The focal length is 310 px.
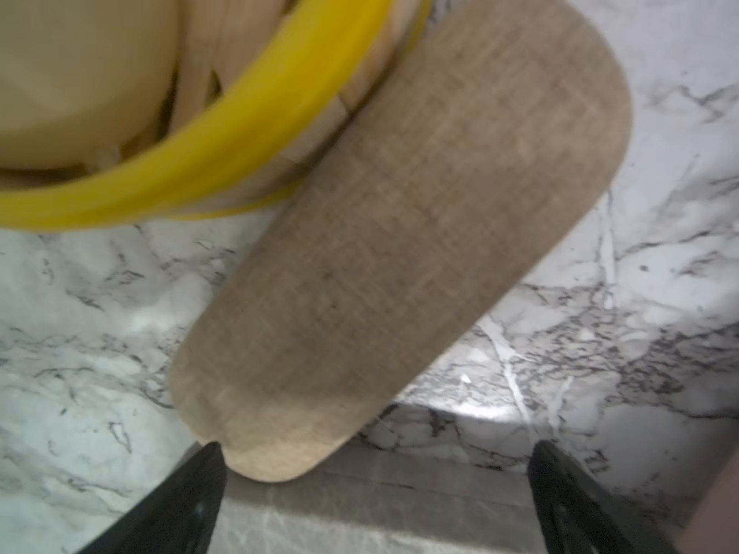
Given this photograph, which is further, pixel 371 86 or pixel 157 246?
pixel 157 246

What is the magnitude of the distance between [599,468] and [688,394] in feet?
0.144

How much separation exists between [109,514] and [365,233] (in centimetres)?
19.5

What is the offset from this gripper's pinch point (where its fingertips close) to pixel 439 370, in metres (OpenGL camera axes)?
(0.028, 0.016, -0.030)

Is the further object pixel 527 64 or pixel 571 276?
pixel 571 276

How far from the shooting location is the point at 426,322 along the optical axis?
8.1 centimetres

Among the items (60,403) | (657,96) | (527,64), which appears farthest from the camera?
(60,403)

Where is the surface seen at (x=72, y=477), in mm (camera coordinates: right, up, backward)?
(-146, -92, -150)

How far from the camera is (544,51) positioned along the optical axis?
0.072 meters

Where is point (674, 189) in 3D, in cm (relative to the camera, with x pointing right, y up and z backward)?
(10.2, 2.7, -10.4)

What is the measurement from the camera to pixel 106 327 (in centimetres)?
13.0

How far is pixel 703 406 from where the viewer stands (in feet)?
0.395

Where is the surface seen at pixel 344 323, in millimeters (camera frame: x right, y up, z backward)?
(-7, -12, -83)

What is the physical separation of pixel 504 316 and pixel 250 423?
0.095m

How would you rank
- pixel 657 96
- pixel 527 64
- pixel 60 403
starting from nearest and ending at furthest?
1. pixel 527 64
2. pixel 657 96
3. pixel 60 403

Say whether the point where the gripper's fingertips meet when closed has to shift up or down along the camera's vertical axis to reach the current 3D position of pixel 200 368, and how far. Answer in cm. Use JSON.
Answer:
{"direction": "up", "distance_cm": 2.5}

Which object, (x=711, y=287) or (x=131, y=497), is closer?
(x=711, y=287)

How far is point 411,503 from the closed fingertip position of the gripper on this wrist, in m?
0.034

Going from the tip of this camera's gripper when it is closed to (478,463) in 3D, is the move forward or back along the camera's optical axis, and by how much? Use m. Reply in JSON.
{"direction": "forward", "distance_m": 0.039}

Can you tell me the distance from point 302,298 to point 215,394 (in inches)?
1.70

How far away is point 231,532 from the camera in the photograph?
0.106 metres

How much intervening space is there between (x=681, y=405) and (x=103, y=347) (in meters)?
0.238

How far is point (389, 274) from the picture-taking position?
7.9cm

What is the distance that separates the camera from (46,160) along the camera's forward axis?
67mm

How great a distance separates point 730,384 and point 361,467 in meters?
0.146

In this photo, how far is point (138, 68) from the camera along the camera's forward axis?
2.66 inches

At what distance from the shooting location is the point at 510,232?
0.248 feet
